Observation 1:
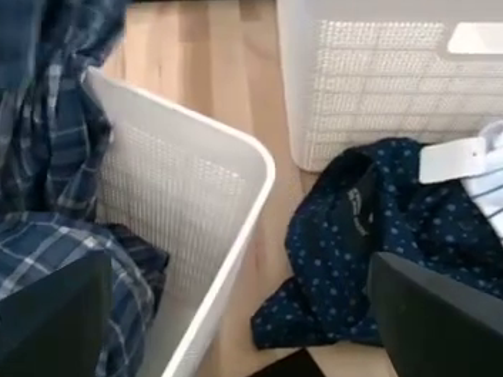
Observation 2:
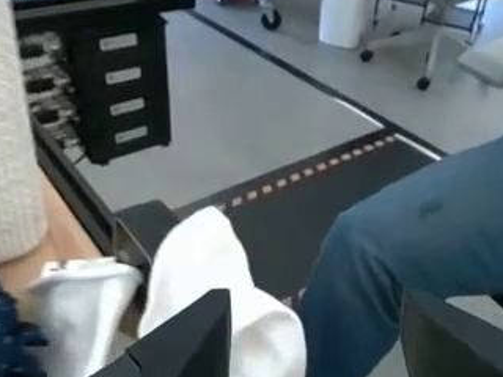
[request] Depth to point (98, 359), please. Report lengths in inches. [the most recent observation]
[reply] 8.4
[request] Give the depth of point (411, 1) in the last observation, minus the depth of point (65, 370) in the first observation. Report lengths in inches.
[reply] 117.2
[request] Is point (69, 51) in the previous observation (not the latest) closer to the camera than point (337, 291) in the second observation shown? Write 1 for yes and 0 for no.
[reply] 1
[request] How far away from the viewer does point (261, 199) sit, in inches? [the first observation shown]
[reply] 8.7
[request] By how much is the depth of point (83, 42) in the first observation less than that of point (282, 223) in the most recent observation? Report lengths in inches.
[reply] 55.5
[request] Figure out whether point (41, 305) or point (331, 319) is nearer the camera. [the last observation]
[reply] point (41, 305)
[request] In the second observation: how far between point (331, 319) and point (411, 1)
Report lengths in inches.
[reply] 106.5
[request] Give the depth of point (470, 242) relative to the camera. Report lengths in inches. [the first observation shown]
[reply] 16.5
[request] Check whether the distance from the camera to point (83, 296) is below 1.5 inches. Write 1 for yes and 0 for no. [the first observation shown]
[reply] 0
